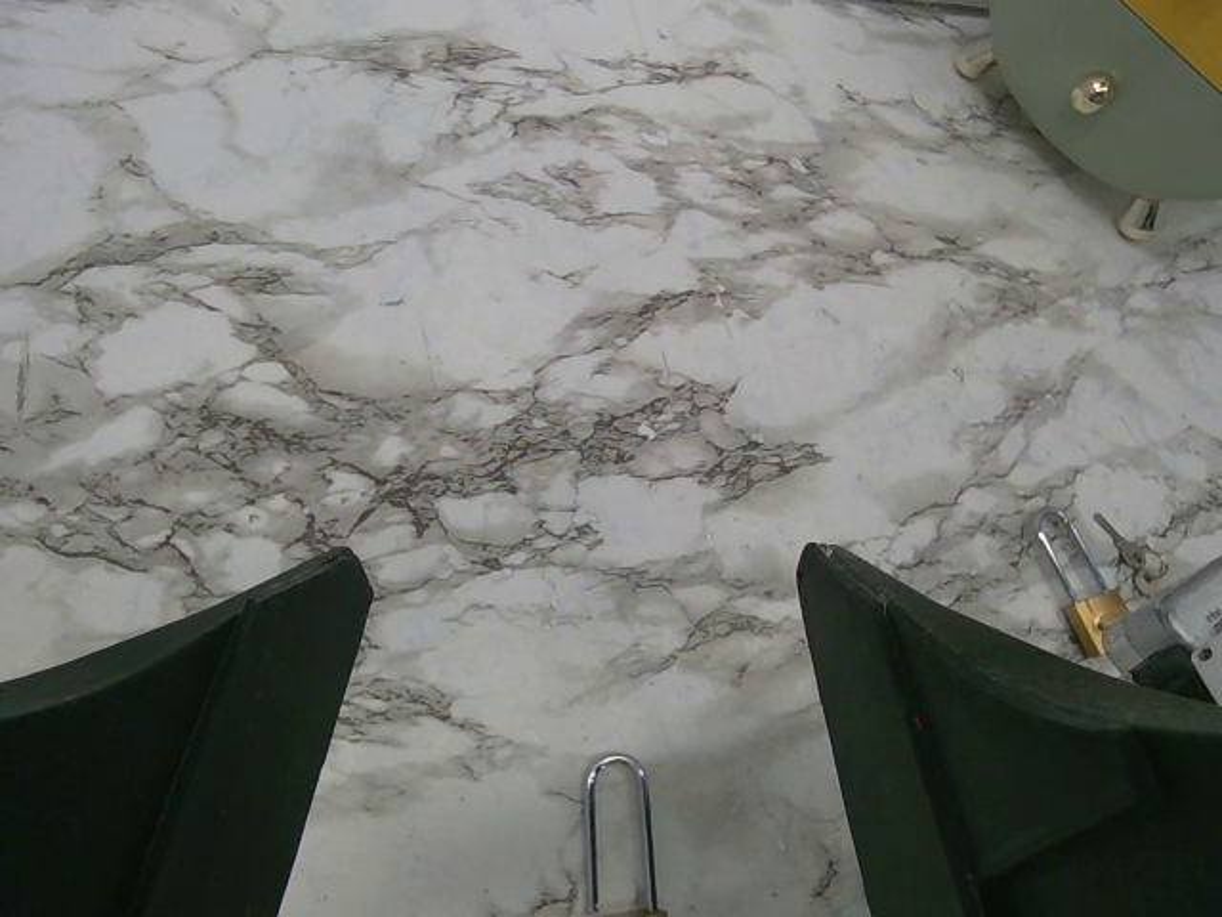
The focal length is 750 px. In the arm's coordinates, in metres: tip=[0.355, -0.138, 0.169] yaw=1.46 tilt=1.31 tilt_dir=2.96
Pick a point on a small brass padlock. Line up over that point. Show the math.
Small brass padlock: pixel (631, 763)
Where the gripper would land: (499, 682)
Error right in the image ≈ 0.051 m
Error up in the image ≈ -0.028 m
Image right, in the arm's axes = (cos(yaw), sin(yaw)) = (cos(1.46), sin(1.46)) = (0.111, 0.994)
Image up, in the arm's axes = (-sin(yaw), cos(yaw)) = (-0.994, 0.111)
Move = error right × image right + error up × image up = 0.051 × (0.111, 0.994) + (-0.028) × (-0.994, 0.111) = (0.033, 0.048) m
Target = tip + move = (0.355, -0.138) + (0.033, 0.048) = (0.388, -0.090) m
Distance to move = √(0.033² + 0.048²) = 0.058 m
Lined up before the move (within 0.02 m)? 0.058 ≥ 0.02, so no
